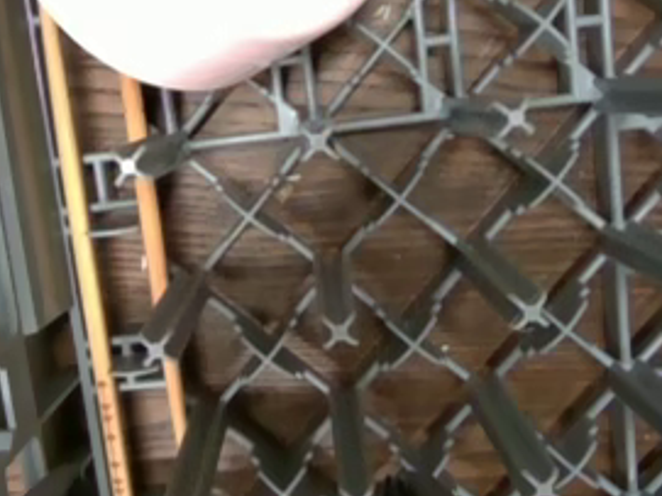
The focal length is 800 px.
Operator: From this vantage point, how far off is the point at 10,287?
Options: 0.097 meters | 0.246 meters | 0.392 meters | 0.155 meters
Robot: 0.246 meters
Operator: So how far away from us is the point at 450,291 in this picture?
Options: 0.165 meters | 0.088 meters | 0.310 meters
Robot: 0.310 meters
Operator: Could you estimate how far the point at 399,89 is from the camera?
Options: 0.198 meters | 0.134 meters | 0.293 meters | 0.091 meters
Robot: 0.293 meters
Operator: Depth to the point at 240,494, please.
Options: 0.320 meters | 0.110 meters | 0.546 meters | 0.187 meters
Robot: 0.320 meters
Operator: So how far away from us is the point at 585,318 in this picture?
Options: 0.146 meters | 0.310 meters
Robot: 0.310 meters
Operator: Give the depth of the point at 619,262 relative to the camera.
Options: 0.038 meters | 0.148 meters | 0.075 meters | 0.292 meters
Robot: 0.292 meters
